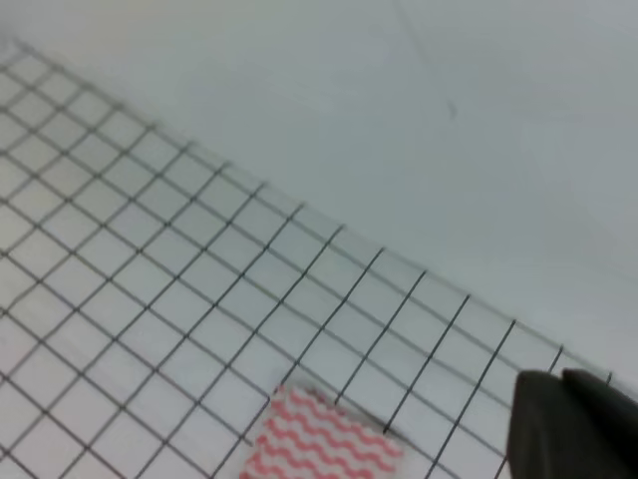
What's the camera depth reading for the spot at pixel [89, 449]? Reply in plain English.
I'd estimate 49.6 centimetres.
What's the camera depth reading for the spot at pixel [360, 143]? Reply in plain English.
I'd estimate 47.9 centimetres.
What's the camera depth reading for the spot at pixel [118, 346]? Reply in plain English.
I'd estimate 54.3 centimetres.
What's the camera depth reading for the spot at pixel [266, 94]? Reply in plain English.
I'd estimate 50.2 centimetres.
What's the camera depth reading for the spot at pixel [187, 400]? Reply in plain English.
I'd estimate 52.3 centimetres.
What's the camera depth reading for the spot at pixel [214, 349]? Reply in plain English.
I'd estimate 54.9 centimetres.
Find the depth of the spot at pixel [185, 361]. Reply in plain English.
It's roughly 54.1 centimetres from the lens.
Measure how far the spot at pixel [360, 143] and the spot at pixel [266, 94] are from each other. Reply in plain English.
Around 9.0 centimetres, point to point.
